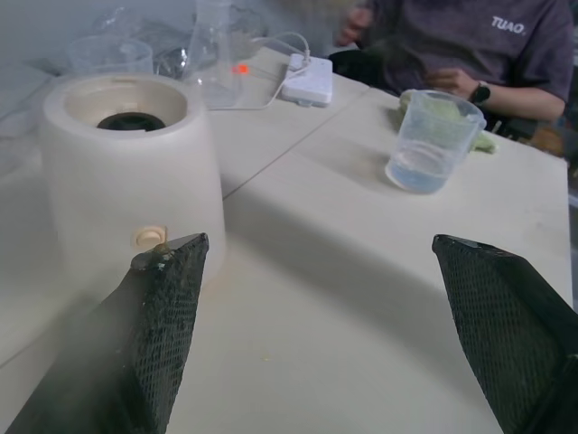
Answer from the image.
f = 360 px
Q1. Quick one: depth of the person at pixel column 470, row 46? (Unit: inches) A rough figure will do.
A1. 36

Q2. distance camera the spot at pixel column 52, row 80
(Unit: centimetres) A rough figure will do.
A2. 44

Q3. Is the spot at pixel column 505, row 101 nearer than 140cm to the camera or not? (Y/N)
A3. Y.

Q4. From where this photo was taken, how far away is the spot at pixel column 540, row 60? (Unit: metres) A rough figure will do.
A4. 0.89

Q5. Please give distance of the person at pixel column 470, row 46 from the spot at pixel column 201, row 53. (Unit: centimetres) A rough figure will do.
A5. 73

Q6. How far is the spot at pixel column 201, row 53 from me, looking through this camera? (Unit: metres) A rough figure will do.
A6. 0.53

